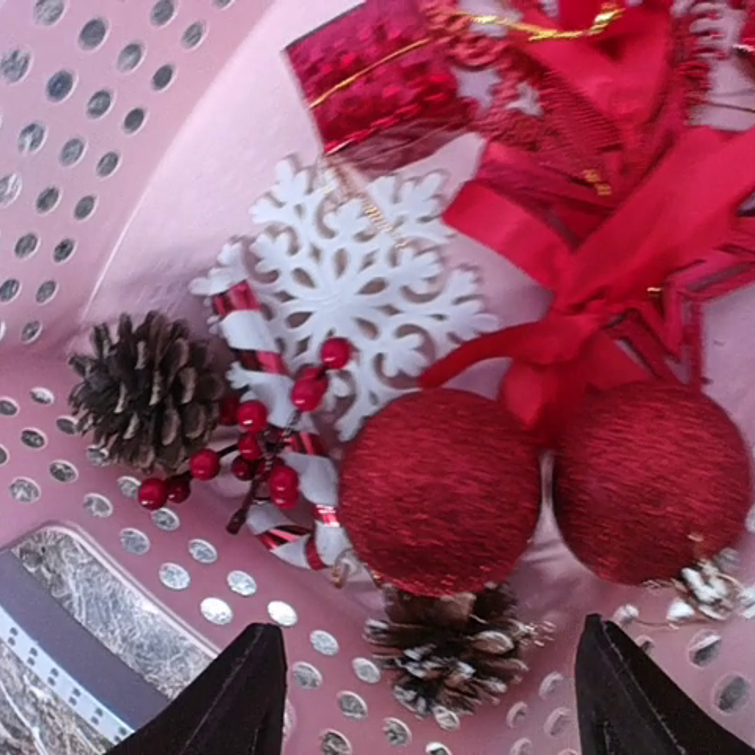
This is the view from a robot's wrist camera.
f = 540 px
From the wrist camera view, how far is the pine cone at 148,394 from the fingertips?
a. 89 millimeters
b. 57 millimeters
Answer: a. 89 millimeters
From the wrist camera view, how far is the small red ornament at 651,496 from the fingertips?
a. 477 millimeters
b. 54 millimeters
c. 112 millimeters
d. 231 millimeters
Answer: b. 54 millimeters
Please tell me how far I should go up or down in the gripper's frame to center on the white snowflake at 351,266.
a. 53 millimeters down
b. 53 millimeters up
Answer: b. 53 millimeters up
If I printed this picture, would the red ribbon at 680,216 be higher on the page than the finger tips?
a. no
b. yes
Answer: b. yes
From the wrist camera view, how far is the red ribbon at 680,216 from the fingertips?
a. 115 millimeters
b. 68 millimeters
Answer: a. 115 millimeters
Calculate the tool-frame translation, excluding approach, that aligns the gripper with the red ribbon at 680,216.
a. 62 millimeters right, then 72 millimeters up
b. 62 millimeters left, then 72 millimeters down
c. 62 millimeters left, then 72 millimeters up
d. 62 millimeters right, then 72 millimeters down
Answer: a. 62 millimeters right, then 72 millimeters up
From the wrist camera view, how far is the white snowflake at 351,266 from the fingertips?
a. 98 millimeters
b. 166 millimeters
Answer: a. 98 millimeters
